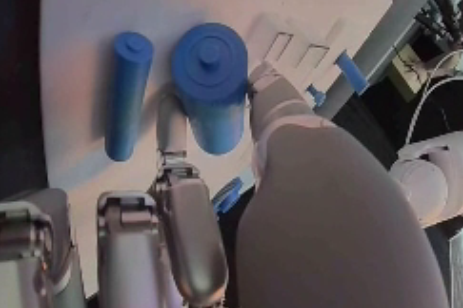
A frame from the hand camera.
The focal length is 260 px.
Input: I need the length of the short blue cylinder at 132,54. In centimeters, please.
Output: 4.9
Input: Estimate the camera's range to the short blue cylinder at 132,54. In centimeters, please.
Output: 8.0
